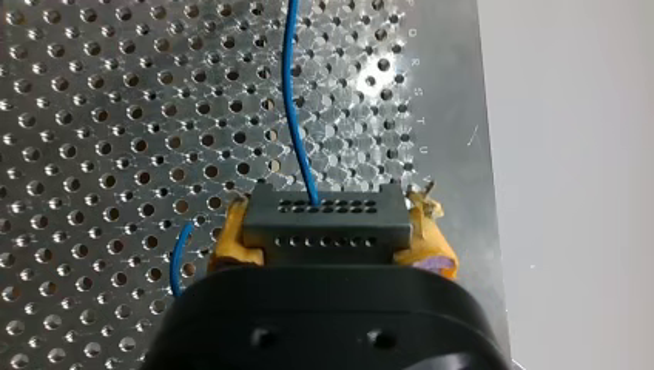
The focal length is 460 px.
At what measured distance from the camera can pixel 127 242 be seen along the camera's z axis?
0.936 ft

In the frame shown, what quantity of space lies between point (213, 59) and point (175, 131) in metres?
0.05

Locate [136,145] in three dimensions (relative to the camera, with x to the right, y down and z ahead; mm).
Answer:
(-119, -28, 291)

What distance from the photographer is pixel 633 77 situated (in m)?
0.37

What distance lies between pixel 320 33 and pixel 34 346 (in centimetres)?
26.3

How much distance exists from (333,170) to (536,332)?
0.20 m

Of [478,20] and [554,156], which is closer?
[478,20]

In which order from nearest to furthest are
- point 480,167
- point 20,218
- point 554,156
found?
point 20,218
point 480,167
point 554,156

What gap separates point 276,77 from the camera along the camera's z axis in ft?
1.00

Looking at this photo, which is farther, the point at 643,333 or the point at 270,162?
the point at 643,333

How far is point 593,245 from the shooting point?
1.210 ft

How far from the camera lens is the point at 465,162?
33.0 centimetres

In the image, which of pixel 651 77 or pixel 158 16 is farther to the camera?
pixel 651 77

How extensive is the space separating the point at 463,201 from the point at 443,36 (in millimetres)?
118

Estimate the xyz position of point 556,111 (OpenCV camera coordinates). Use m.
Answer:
(0.179, -0.061, 0.359)

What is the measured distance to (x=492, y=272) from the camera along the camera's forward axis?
0.33 metres

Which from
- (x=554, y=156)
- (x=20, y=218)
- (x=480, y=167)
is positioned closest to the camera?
(x=20, y=218)

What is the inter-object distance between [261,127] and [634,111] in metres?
0.30

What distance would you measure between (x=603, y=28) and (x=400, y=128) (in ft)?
0.64

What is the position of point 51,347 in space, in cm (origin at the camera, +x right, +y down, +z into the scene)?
(-16.4, 9.4, 27.7)

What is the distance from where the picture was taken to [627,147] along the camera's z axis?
1.225 feet

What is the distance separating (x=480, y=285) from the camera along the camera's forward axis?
0.33m

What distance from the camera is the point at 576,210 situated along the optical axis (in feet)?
1.20
